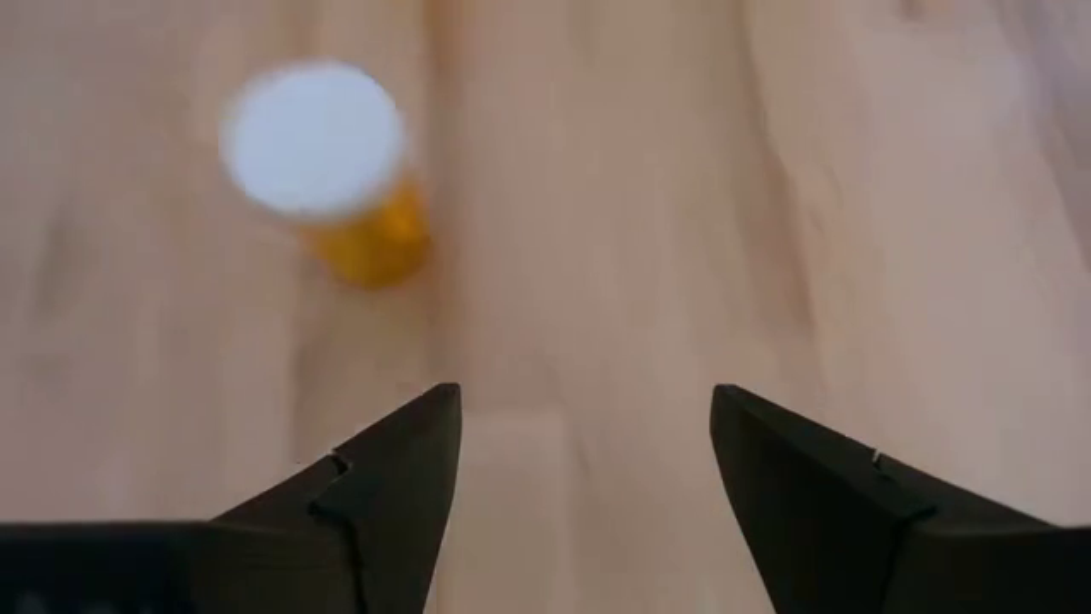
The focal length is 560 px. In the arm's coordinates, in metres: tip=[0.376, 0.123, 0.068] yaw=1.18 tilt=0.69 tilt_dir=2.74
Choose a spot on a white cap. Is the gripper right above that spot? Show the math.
White cap: pixel (312, 130)
Going straight down, the gripper lands at: (573, 443)
Error right in the image: about -0.067 m
Error up in the image: about 0.068 m
Image right, in the arm's axes = (cos(yaw), sin(yaw)) = (cos(1.18), sin(1.18)) = (0.381, 0.925)
Image up, in the arm's axes = (-sin(yaw), cos(yaw)) = (-0.925, 0.381)
Move = error right * image right + error up * image up = -0.067 * (0.381, 0.925) + 0.068 * (-0.925, 0.381) = (-0.088, -0.036) m
New position = tip + move = (0.376, 0.123) + (-0.088, -0.036) = (0.288, 0.087) m
Distance to move = sqrt((-0.088)^2 + (-0.036)^2) = 0.095 m
Lined up (within 0.02 m)? 0.095 >= 0.02, so no
